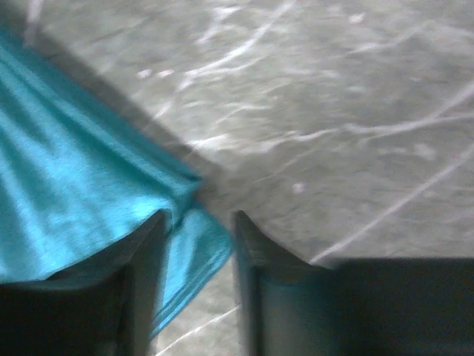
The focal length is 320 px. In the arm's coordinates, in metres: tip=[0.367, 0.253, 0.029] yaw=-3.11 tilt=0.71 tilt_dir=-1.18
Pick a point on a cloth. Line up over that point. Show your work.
Cloth: pixel (31, 178)
Spot straight below the gripper: (212, 206)
Gap right in the picture ≈ -0.108 m
Gap up in the picture ≈ 0.009 m
Picture right, in the arm's axes = (cos(yaw), sin(yaw)) = (cos(-3.11), sin(-3.11)) = (-1.000, -0.032)
Picture up, in the arm's axes = (-sin(yaw), cos(yaw)) = (0.032, -1.000)
Move = gap right * picture right + gap up * picture up = -0.108 * (-1.000, -0.032) + 0.009 * (0.032, -1.000) = (0.108, -0.006) m
Target = tip + move = (0.367, 0.253) + (0.108, -0.006) = (0.475, 0.247) m
Distance to move = sqrt(0.108^2 + (-0.006)^2) = 0.108 m
Lined up already (within 0.02 m)? 0.108 >= 0.02, so no
